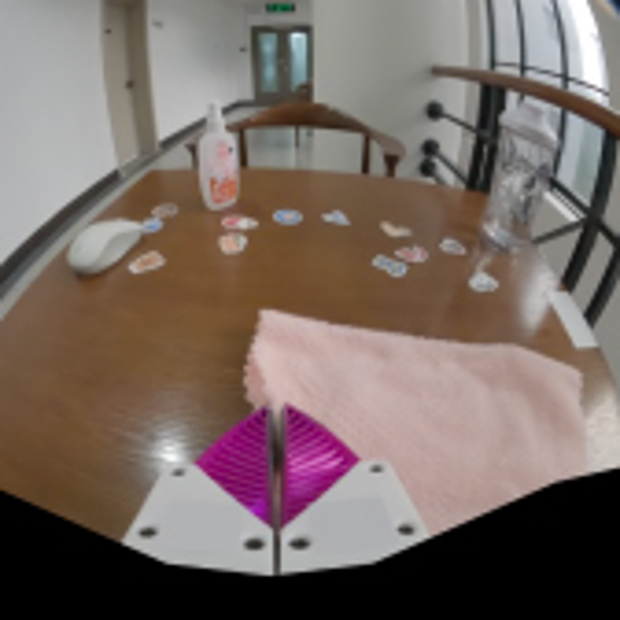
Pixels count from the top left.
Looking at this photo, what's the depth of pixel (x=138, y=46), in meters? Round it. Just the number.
2.28
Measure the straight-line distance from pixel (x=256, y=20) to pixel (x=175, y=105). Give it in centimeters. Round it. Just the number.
380
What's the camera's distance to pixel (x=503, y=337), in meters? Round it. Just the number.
0.26
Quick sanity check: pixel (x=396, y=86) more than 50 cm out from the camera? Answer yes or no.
Yes.
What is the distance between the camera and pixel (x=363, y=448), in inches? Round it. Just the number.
7
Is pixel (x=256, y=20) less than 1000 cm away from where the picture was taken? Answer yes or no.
Yes.
